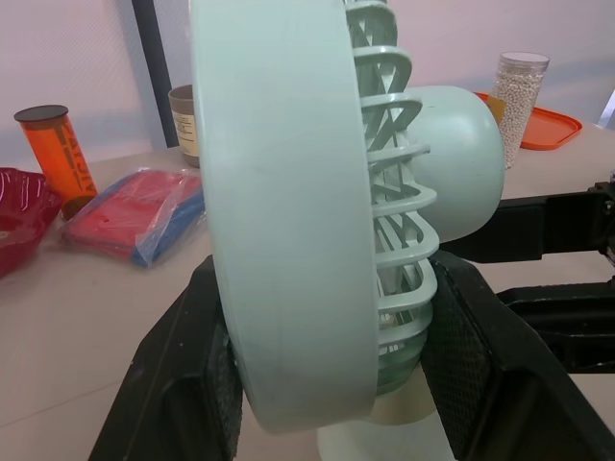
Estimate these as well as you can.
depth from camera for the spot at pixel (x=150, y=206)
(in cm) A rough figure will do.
Approx. 40 centimeters.
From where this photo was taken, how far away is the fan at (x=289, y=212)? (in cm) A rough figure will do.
Approx. 6 centimeters.
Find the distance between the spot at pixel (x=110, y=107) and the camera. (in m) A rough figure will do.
Approx. 0.61 meters.
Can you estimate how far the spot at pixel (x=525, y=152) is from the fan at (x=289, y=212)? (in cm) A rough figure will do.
Approx. 61 centimeters.
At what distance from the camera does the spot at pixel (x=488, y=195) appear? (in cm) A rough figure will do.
Approx. 10 centimeters.
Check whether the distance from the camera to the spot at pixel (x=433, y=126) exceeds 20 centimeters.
No.
